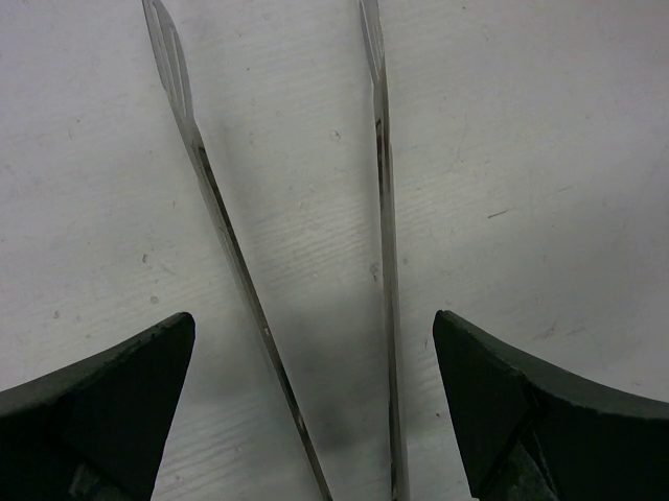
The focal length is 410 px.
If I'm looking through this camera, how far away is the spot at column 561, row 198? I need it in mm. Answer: 189
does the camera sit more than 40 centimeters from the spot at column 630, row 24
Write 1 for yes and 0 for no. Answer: 0
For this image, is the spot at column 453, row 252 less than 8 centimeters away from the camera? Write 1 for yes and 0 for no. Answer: 0
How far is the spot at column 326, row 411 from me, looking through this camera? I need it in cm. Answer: 17.5
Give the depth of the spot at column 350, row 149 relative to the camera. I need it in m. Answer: 0.187
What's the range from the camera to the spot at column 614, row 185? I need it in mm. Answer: 191
